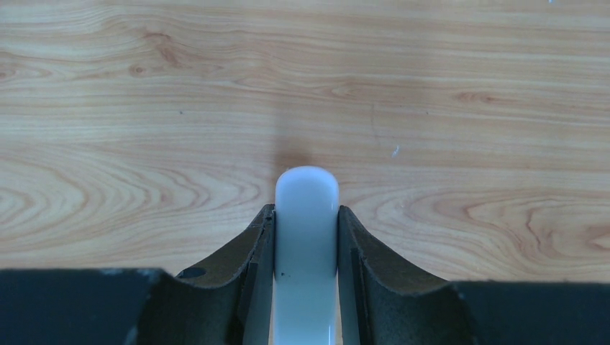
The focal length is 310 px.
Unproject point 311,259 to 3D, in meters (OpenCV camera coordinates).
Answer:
(0.001, 0.035, 0.129)

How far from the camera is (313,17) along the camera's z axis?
0.176 metres

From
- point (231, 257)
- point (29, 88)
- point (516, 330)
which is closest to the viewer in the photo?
point (516, 330)

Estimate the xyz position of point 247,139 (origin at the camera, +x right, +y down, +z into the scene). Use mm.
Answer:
(-37, -21, 180)

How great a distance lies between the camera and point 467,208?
7.41 inches

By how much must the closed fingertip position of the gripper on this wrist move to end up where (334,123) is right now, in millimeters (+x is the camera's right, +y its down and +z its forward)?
(15, -47, 32)

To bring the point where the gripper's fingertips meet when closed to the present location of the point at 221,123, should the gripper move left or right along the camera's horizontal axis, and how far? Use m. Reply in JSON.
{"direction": "left", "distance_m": 0.050}

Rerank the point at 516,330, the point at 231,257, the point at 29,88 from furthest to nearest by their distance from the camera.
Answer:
1. the point at 29,88
2. the point at 231,257
3. the point at 516,330

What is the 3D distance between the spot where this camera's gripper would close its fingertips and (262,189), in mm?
44

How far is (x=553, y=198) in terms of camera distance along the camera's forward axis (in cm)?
19.0

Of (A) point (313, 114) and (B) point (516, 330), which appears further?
(A) point (313, 114)

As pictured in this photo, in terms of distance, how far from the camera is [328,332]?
13.1 cm

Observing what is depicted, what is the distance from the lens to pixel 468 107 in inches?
7.21

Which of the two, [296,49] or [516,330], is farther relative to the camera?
[296,49]

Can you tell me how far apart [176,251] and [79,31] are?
135mm

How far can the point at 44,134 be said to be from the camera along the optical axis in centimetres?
17.5

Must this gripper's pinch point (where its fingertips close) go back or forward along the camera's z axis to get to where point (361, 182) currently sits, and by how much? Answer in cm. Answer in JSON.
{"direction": "forward", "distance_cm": 3.5}

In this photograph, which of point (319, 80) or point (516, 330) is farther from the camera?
point (319, 80)

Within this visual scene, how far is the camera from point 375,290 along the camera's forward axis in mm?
70

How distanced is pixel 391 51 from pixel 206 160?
0.409ft

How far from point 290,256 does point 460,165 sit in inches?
4.74

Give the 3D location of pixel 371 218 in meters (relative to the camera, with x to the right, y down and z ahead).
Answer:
(0.036, 0.026, 0.186)

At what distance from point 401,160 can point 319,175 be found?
74 mm

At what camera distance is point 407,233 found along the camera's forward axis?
0.188 meters

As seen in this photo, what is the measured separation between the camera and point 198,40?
17.4 centimetres

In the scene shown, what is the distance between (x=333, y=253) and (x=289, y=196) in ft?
0.098

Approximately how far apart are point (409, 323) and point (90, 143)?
19.5 cm
